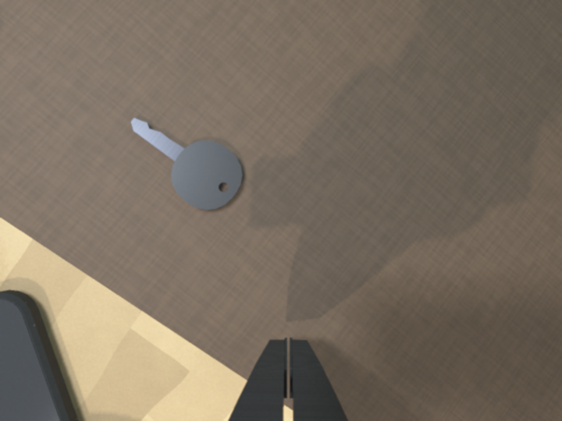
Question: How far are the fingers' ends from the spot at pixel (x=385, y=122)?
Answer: 105 millimeters

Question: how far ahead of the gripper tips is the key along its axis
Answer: 24 millimeters

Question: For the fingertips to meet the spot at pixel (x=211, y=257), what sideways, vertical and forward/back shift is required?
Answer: left 32 millimeters, up 29 millimeters, forward 20 millimeters

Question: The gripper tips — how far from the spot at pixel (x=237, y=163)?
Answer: 76 millimeters

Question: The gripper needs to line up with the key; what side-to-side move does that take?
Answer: left 37 millimeters

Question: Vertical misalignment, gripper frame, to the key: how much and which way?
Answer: up 66 millimeters

